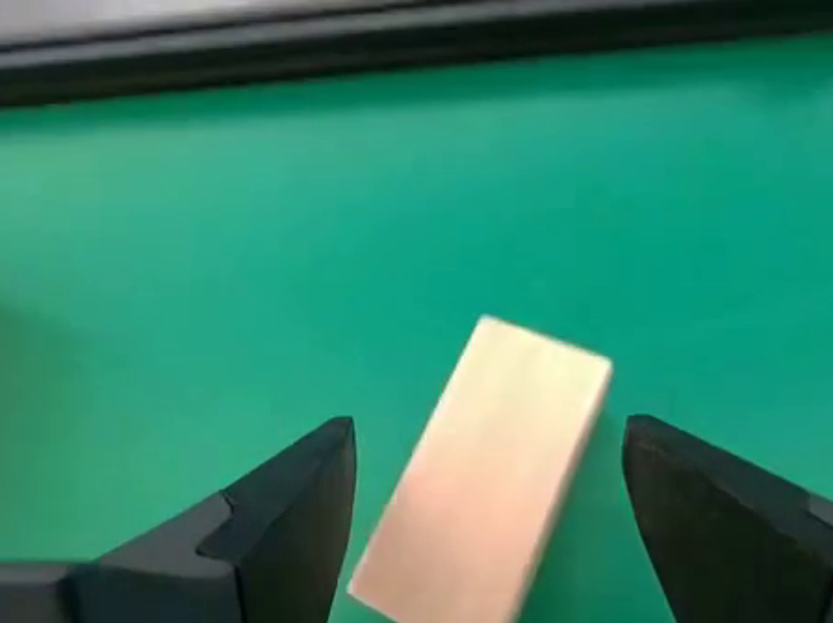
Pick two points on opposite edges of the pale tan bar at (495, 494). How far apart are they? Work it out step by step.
Physical span ≈ 2.6 cm
Endpoints: (411, 461), (553, 517)
Span in pixels = √((553 - 411)² + (517 - 461)²) = 153 px
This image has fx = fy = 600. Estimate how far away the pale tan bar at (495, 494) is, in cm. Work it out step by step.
Depth = focal length · physical span / span in pixels = 600 · 2.6 / 153 = 10.2 cm
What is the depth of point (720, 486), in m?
0.075
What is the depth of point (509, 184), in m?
0.170
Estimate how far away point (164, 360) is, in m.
0.160
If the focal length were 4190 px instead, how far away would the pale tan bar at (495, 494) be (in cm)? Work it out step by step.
Depth = focal length · physical span / span in pixels = 4190 · 2.6 / 153 = 71.2 cm
